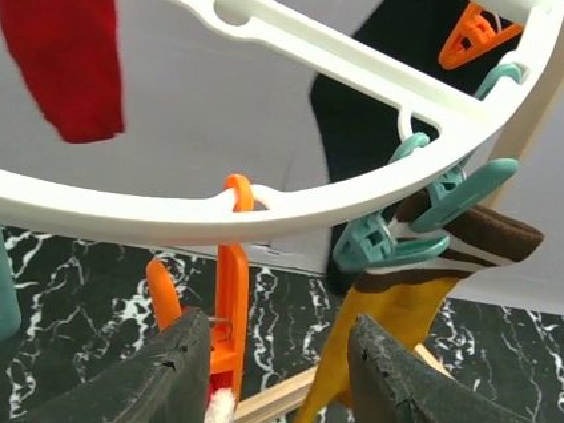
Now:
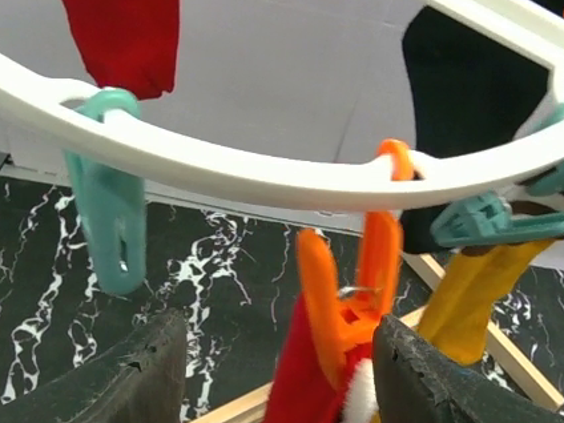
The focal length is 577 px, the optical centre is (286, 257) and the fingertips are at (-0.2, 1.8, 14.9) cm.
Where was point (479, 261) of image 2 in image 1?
[379, 298]
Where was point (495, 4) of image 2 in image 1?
[343, 52]
